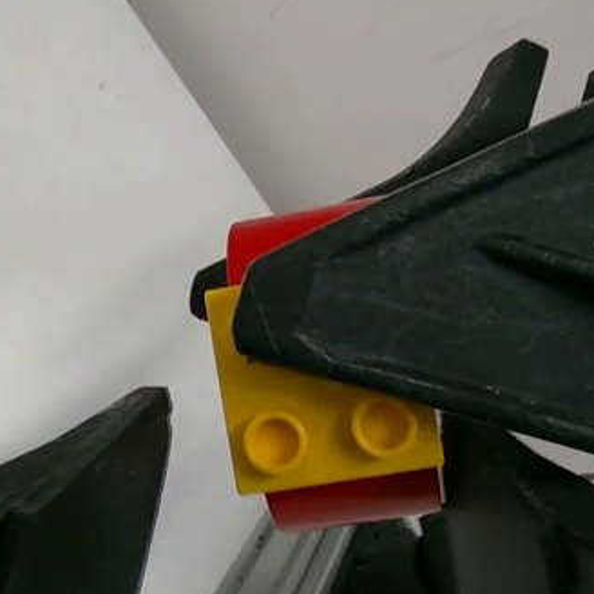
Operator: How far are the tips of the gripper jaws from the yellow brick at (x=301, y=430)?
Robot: The distance from the fingertips to the yellow brick at (x=301, y=430) is 0.04 metres.
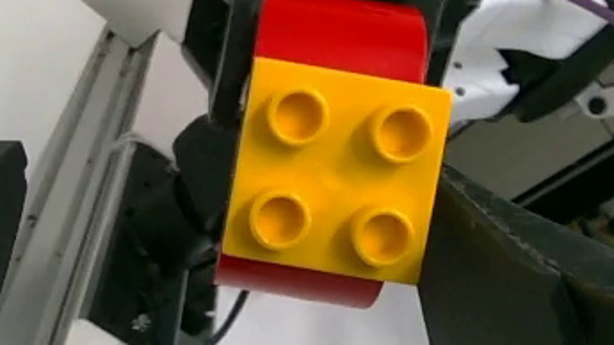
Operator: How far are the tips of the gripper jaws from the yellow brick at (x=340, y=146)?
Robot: The distance from the fingertips to the yellow brick at (x=340, y=146) is 0.05 metres.
